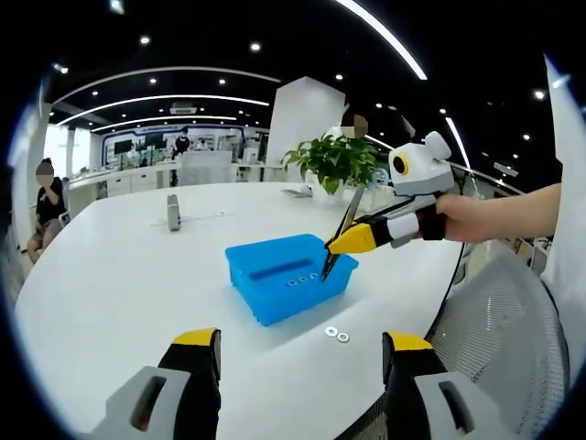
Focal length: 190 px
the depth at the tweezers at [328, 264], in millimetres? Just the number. 215
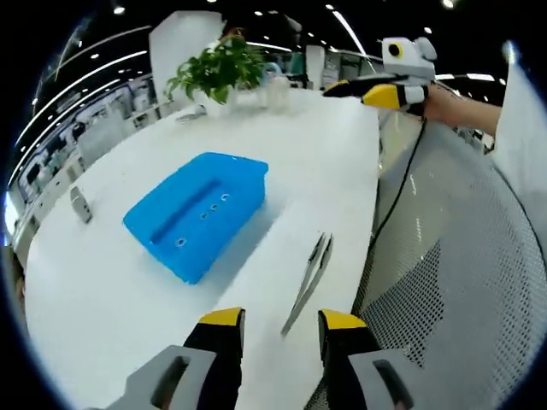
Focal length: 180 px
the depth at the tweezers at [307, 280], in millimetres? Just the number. 174
